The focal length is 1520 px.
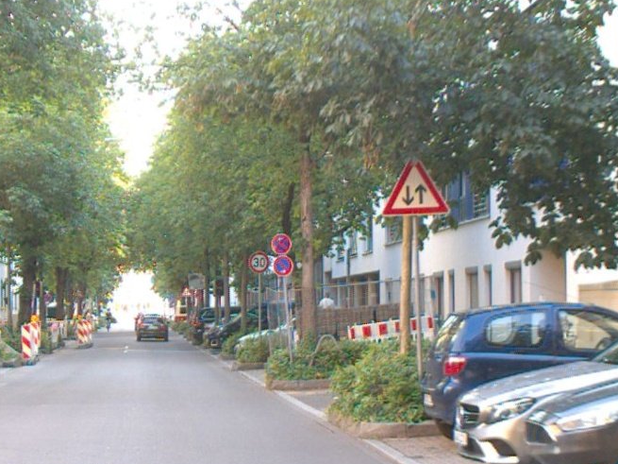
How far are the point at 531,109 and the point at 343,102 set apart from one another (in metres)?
2.45

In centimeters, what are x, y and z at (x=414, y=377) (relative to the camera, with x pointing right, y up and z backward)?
(130, -172, -1908)

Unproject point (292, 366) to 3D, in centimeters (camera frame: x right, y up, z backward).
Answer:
(-34, -266, -3182)

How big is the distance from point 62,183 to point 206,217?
6024mm

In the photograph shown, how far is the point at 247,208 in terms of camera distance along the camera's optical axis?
51.8 meters

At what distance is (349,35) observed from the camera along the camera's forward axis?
1741cm

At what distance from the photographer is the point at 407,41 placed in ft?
59.6

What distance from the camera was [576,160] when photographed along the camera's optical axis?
68.8 feet

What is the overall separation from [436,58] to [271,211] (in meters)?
24.7

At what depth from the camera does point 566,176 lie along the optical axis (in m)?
20.6

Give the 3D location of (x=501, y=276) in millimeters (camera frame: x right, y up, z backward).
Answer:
(4929, -1115, -40021)

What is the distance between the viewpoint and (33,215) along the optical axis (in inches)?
2166

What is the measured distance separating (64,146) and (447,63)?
37.0 metres

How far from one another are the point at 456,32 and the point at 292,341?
59.6ft

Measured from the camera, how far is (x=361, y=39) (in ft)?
56.1

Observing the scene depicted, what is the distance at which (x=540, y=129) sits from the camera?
18386 millimetres

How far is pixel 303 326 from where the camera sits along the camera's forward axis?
37.8 meters

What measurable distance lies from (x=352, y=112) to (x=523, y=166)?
2.63 m
